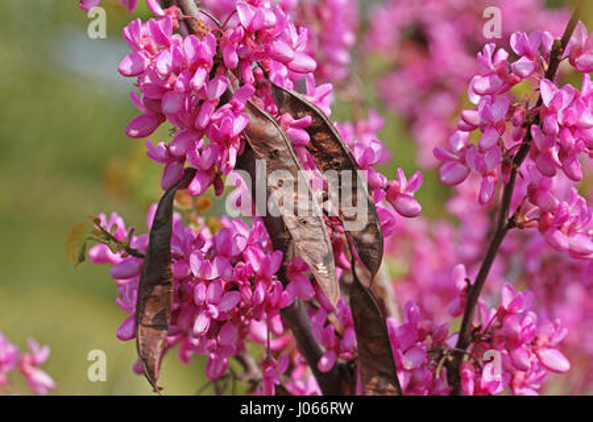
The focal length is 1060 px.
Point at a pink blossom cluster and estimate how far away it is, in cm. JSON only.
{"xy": [206, 286], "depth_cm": 42.6}
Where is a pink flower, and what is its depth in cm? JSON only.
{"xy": [405, 194], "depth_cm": 44.6}
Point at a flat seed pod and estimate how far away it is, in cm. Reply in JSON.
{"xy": [157, 288], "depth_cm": 42.0}
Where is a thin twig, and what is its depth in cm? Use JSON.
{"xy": [311, 348], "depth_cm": 46.2}
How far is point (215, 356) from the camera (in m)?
0.46
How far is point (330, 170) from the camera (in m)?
0.43
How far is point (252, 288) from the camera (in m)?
0.43
